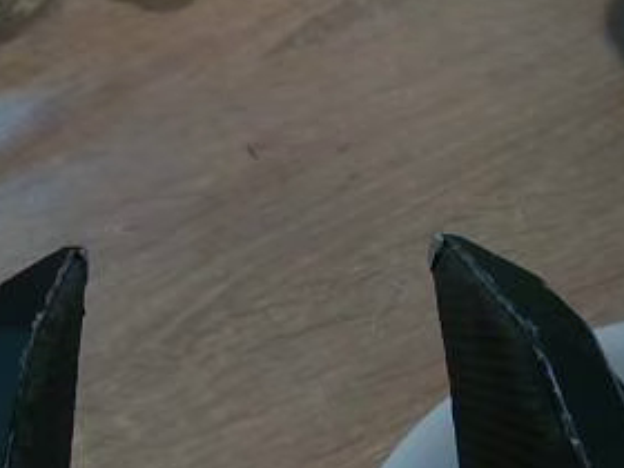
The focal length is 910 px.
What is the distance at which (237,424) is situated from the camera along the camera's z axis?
0.797 feet

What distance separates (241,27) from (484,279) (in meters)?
0.288

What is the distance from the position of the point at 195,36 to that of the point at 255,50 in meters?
0.028

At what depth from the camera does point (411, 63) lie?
349 mm

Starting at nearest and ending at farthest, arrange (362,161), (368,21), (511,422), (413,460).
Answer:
(511,422)
(413,460)
(362,161)
(368,21)

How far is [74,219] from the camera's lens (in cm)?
29.4

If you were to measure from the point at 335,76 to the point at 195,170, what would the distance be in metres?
0.071

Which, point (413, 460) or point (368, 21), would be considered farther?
point (368, 21)

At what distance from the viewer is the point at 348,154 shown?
314 mm

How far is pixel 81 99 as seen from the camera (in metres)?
0.339

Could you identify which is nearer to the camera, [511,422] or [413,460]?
[511,422]

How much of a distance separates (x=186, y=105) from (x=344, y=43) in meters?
0.071

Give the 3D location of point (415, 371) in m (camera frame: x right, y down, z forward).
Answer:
(0.027, 0.037, 0.255)

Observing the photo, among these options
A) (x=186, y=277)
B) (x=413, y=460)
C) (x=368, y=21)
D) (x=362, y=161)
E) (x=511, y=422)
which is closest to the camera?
(x=511, y=422)

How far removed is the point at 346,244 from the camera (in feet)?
0.939

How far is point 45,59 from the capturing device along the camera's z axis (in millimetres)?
358

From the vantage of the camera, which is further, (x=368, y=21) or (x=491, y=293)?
(x=368, y=21)

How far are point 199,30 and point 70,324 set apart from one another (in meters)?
0.290

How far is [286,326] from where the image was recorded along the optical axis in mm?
264

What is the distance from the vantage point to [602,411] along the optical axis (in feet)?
0.267

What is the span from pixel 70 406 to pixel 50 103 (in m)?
0.263

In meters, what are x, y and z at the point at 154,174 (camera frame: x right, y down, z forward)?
(-0.055, -0.021, 0.309)

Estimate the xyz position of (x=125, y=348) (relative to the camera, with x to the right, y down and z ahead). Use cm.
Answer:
(-5.4, 3.3, 25.9)
